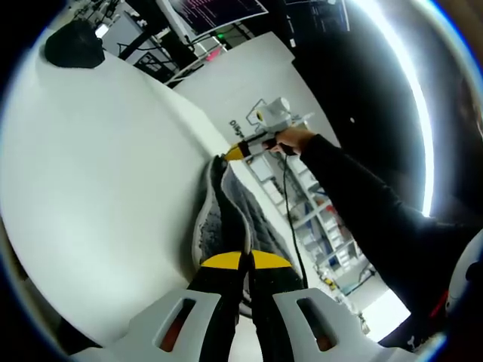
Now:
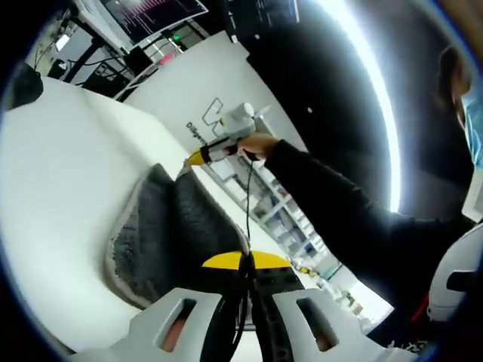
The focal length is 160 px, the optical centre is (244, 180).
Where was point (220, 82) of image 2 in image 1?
[266, 83]
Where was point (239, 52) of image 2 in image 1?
[285, 55]
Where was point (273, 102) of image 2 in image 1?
[317, 109]
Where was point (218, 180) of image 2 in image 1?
[257, 180]
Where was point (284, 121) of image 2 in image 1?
[327, 129]
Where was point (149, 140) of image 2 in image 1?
[204, 132]
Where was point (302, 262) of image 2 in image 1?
[327, 273]
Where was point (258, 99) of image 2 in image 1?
[302, 105]
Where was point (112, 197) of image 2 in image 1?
[183, 181]
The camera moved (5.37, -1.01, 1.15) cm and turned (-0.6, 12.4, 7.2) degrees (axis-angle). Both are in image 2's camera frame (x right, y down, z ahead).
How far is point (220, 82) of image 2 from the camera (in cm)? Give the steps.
In image 1: (266, 83)
Lens distortion: too large to triangulate
Estimated depth ≈ 246.1 cm
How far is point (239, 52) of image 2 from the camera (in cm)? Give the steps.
In image 1: (285, 55)
Lens distortion: too large to triangulate
Estimated depth ≈ 230.9 cm
